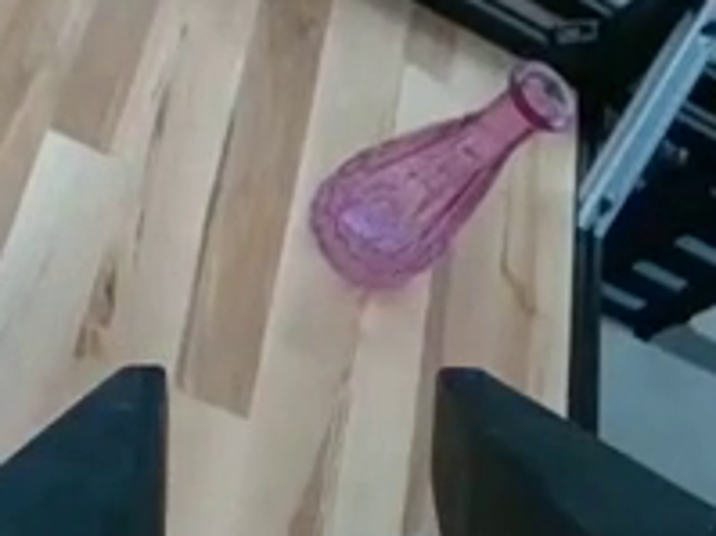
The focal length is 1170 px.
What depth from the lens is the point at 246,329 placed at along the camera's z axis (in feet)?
1.829

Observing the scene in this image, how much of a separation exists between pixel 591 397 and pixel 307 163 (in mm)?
205

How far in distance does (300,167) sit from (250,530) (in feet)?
0.649

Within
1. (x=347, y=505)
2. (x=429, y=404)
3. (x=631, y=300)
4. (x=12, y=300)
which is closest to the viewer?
(x=12, y=300)

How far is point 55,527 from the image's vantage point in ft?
0.235

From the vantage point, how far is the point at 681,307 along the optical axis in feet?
3.096

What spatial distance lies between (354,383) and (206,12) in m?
0.216

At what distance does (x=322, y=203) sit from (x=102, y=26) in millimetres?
145

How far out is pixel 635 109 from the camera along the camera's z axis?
2.418 ft

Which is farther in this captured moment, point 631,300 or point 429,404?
point 631,300

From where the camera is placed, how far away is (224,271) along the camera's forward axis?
564 mm

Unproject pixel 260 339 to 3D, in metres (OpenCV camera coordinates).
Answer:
(-0.048, 0.034, 0.561)

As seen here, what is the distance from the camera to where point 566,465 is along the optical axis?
0.086 meters

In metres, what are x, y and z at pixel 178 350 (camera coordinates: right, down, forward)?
(-0.084, 0.038, 0.532)

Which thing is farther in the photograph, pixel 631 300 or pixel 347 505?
pixel 631 300

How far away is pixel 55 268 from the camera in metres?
0.513

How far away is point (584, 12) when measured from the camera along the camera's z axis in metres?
0.773

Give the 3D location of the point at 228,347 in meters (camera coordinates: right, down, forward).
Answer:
(-0.062, 0.037, 0.548)

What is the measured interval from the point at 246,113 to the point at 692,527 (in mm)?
550

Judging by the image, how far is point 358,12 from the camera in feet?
2.271

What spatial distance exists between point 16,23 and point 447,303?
0.269 metres

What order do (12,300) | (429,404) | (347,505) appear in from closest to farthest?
(12,300), (347,505), (429,404)
